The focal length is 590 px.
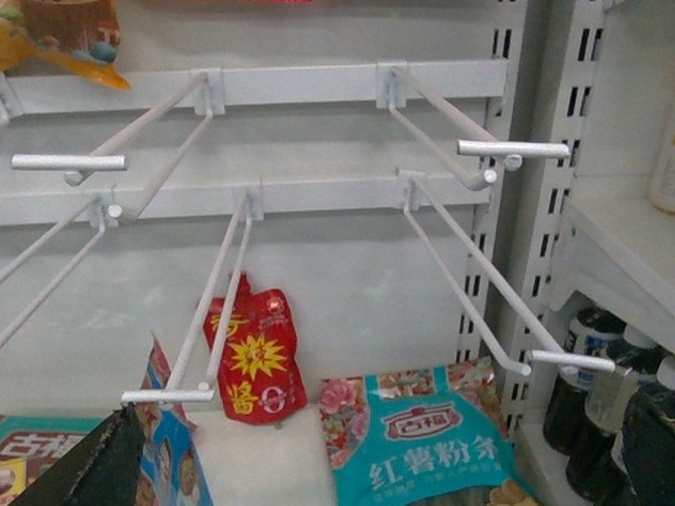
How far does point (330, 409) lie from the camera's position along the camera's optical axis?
633mm

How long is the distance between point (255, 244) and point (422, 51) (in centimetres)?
23.2

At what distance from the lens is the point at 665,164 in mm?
545

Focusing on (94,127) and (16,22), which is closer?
(16,22)

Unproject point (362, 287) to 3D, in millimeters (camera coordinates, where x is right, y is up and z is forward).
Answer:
(26, -38, 617)

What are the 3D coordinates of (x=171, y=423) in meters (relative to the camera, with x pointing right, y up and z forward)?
(-0.112, -0.115, 0.383)

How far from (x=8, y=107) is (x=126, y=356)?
271mm

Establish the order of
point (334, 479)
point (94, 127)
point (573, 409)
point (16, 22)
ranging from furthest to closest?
point (573, 409)
point (334, 479)
point (94, 127)
point (16, 22)

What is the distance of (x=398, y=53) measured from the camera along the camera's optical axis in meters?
0.514

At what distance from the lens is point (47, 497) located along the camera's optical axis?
72 millimetres

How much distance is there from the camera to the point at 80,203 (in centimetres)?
50.8

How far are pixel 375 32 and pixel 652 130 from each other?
0.286m

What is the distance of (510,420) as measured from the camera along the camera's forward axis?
72.7 centimetres

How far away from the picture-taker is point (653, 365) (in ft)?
1.739

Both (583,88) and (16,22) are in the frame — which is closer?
(16,22)

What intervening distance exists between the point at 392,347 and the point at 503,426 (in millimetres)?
146

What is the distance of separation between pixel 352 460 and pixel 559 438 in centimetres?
25.8

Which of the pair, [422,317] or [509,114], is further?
[422,317]

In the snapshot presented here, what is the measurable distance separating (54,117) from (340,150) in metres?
0.247

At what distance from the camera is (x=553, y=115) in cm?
56.3

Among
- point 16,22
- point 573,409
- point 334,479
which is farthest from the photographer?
point 573,409

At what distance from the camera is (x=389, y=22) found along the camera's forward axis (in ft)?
1.652

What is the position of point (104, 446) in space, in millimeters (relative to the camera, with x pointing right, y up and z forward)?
(-34, -28, 82)
